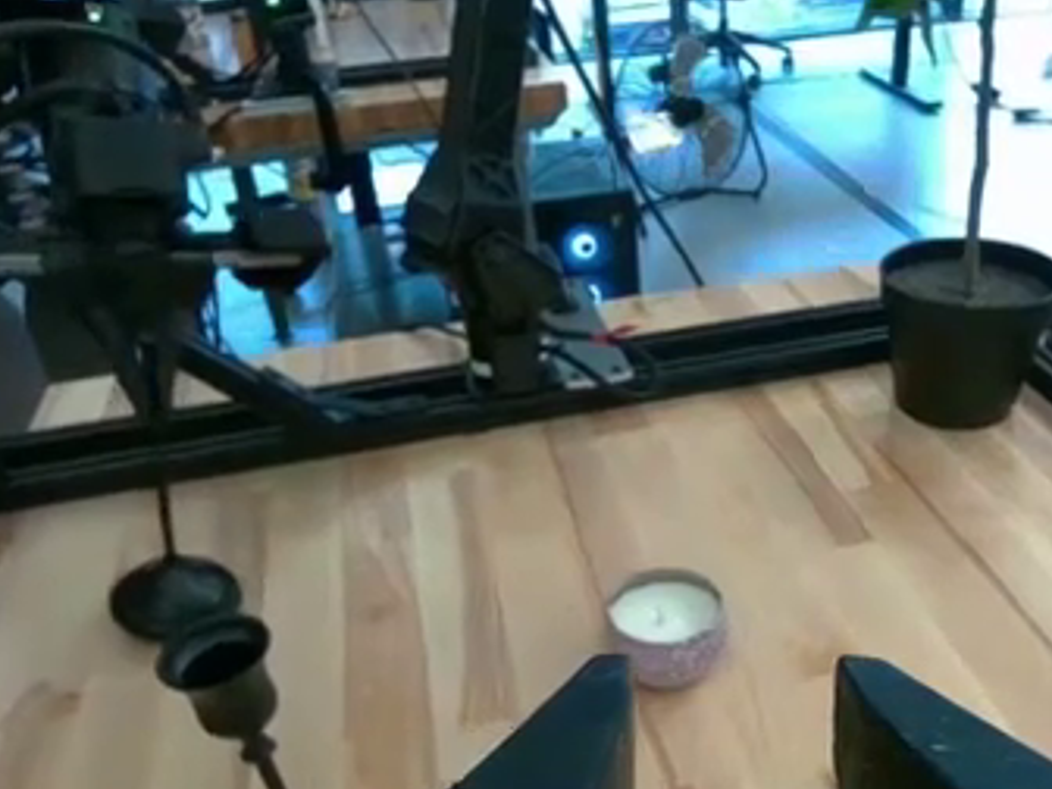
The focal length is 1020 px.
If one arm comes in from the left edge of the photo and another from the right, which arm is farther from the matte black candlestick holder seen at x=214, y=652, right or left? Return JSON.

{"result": "right"}

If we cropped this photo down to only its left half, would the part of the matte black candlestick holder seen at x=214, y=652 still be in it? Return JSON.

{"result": "yes"}

